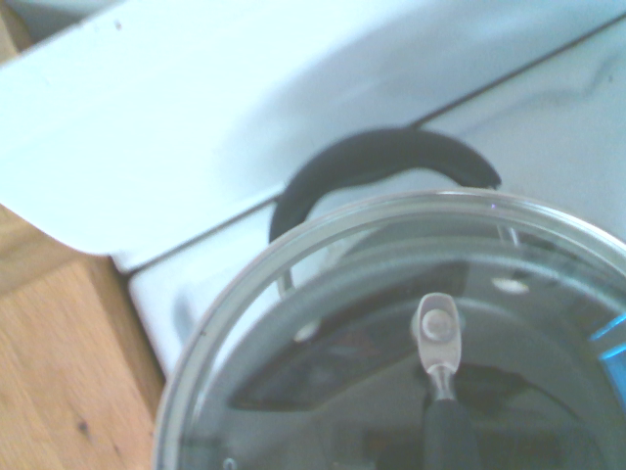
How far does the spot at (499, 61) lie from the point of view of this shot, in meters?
0.304 m
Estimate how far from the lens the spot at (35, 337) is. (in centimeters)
32.8 cm
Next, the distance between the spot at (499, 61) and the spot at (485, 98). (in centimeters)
2.2 cm
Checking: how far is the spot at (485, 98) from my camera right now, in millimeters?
319 mm
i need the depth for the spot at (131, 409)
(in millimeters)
318 mm
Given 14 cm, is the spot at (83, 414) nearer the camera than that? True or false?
false
